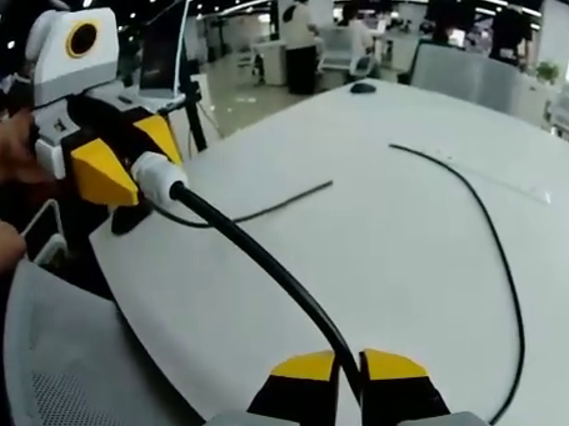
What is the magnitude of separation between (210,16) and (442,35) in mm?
4502

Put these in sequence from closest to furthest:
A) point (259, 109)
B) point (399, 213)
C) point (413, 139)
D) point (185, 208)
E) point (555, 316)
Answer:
1. point (555, 316)
2. point (399, 213)
3. point (185, 208)
4. point (413, 139)
5. point (259, 109)

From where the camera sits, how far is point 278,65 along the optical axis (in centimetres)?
363.5

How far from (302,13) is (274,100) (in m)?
1.298

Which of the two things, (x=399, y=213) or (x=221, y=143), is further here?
(x=221, y=143)

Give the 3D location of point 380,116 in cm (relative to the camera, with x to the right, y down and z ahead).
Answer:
(26.2, -27.7, 67.9)

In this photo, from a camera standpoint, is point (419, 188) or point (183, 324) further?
point (419, 188)

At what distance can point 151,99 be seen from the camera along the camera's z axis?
59.7 cm

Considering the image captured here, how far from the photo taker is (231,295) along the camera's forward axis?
303 millimetres

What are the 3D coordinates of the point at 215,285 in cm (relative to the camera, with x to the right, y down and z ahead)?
(-8.9, 8.9, 31.8)

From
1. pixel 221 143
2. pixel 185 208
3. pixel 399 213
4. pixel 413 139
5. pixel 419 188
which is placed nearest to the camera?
pixel 399 213

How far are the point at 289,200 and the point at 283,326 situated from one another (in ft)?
0.701

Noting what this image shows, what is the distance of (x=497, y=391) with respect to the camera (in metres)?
0.149

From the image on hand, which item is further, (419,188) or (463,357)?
(419,188)

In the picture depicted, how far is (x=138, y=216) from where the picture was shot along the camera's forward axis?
0.445m

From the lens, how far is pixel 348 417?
17.7cm

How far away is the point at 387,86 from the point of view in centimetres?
95.4

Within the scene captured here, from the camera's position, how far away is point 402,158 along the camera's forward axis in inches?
19.33

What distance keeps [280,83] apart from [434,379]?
4.213 m

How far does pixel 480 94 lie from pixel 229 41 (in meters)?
5.323

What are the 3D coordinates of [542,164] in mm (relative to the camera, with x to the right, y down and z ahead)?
(652, -141, 433)

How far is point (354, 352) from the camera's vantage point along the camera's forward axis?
0.227 metres

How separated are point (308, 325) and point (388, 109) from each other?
0.702 metres
